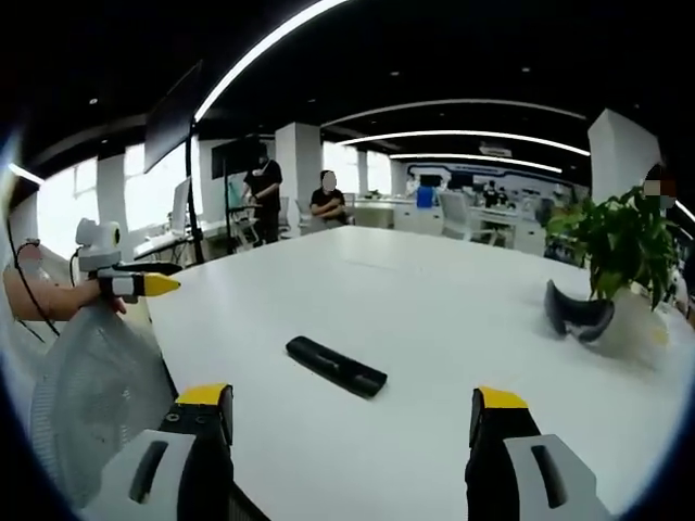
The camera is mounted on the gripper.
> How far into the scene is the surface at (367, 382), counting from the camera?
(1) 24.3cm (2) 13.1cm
1
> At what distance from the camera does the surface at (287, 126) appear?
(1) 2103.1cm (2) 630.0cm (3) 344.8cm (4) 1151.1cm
3
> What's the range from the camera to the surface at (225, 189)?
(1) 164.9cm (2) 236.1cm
1
